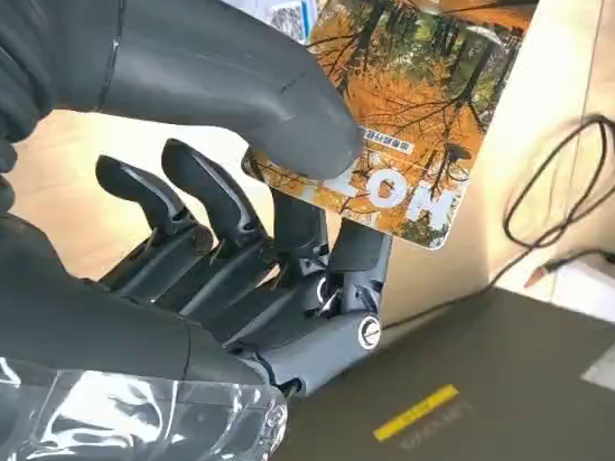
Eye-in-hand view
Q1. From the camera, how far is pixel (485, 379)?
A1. Approx. 367 millimeters

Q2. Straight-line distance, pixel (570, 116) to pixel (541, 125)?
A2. Approx. 43 millimeters

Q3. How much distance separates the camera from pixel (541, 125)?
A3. Approx. 455 millimeters

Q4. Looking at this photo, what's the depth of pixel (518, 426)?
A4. Approx. 312 millimeters

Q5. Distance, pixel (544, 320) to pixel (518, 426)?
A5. Approx. 130 millimeters

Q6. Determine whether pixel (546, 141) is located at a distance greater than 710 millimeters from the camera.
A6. No

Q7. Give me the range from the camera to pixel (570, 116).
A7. Approx. 469 millimeters

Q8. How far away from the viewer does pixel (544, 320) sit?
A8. Approx. 410 millimeters

